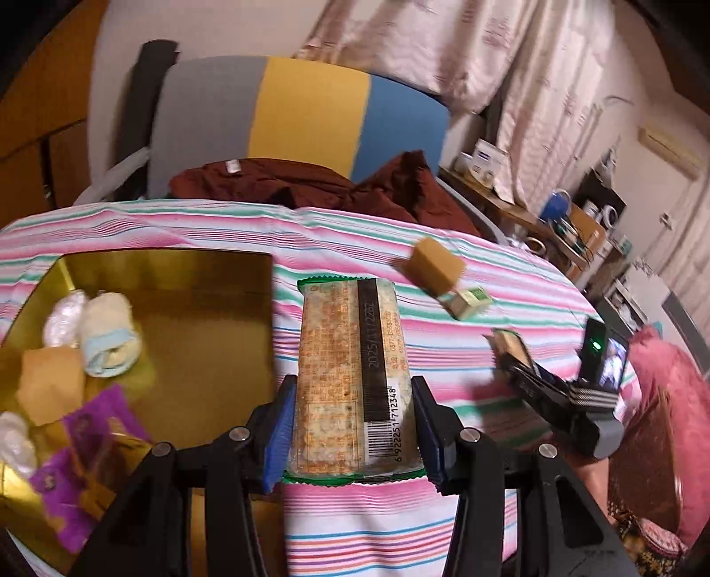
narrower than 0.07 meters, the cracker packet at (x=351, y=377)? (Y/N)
Y.
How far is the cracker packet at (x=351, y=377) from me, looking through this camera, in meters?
The camera is 0.109 meters from the cracker packet at (x=351, y=377).
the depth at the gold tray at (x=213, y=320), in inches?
9.3 inches from the camera.
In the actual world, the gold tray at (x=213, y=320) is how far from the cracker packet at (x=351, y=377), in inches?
Best guess: 7.3 inches.
